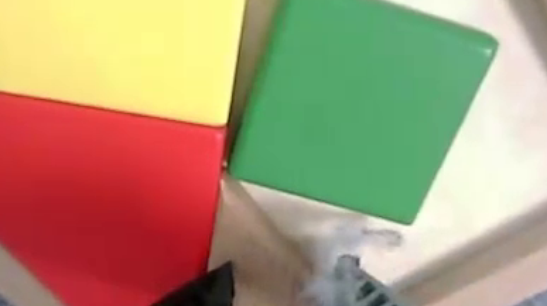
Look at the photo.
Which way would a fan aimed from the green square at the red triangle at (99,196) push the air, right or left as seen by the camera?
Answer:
left
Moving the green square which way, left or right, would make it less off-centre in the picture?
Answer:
left
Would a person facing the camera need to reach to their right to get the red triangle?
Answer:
yes
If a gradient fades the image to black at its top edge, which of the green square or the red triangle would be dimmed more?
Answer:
the green square
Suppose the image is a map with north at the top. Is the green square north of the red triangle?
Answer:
yes
